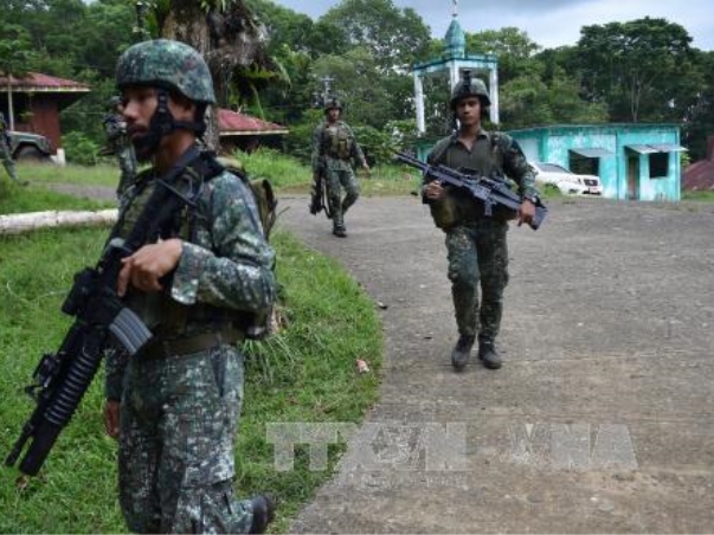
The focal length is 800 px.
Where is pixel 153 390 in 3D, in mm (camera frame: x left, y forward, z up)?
(603, 2360, -363)

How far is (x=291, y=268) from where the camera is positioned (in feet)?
24.8

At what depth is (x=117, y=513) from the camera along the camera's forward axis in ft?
11.7

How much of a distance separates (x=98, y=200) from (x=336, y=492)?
9.64m

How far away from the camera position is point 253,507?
8.09 ft

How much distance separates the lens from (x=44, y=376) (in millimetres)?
2356

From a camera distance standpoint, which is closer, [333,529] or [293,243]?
[333,529]

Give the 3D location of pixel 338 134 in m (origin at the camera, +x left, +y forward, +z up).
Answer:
(0.23, 9.62, 1.60)

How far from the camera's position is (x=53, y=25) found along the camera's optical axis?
128 ft

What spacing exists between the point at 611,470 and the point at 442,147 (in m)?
2.31

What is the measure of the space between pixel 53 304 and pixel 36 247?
2.14m

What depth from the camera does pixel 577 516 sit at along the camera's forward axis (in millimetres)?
3401

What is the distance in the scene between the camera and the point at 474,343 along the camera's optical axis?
223 inches

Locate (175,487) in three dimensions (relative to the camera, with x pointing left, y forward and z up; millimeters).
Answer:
(531, 2337, -644)

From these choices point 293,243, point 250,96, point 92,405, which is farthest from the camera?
point 293,243

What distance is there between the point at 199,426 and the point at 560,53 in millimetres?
50452

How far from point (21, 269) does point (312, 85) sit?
25214mm

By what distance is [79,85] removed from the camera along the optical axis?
1013 inches

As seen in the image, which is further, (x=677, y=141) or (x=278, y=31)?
(x=278, y=31)

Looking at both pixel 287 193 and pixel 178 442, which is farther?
pixel 287 193

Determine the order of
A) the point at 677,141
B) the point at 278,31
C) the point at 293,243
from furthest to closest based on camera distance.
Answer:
the point at 278,31, the point at 677,141, the point at 293,243

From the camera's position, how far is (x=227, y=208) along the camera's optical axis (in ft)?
7.53

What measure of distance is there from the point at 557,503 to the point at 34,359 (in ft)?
11.5
